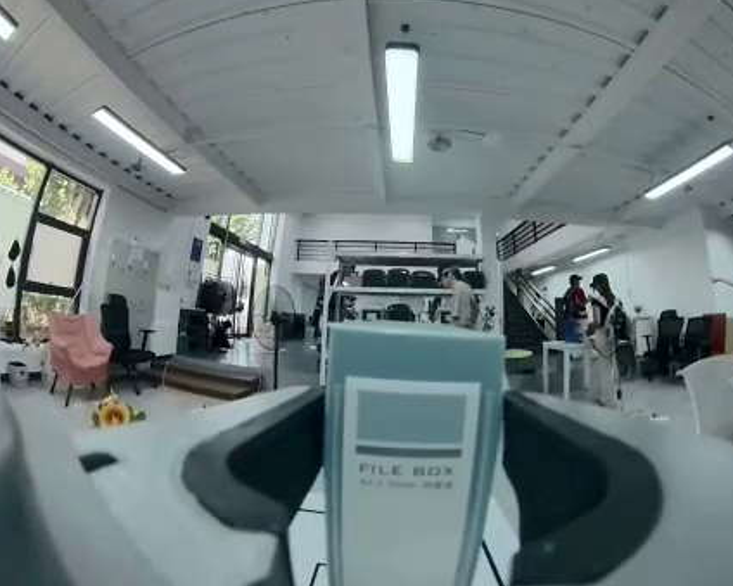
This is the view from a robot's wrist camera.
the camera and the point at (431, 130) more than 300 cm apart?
no
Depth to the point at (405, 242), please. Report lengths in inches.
194.1 in, roughly.
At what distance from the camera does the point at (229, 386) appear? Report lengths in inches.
The camera is 129.6 in from the point at (229, 386).
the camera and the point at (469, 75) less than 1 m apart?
no
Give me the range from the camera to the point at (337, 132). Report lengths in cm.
Roughly 233.3 cm from the viewpoint.
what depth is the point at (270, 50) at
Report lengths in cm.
The point at (270, 50) sits about 140.4 cm away.
